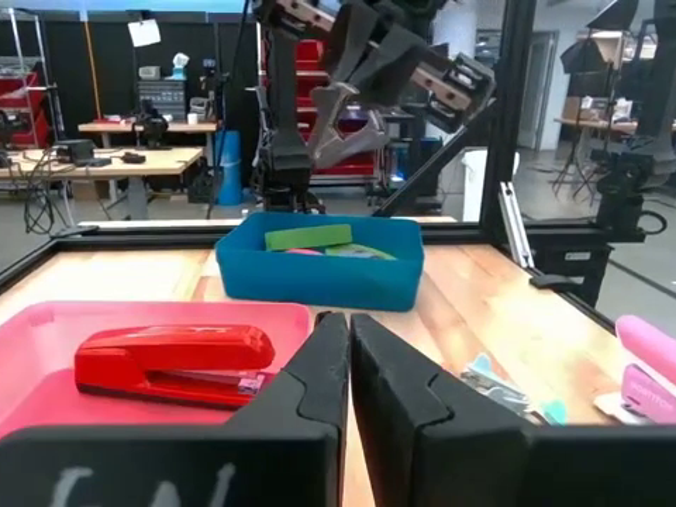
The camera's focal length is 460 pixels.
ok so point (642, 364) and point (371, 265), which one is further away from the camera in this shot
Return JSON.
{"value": "point (371, 265)"}
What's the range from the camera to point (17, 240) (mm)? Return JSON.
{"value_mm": 3233}
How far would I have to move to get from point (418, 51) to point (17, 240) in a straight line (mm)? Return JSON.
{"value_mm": 3790}
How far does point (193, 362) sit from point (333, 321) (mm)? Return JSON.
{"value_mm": 292}
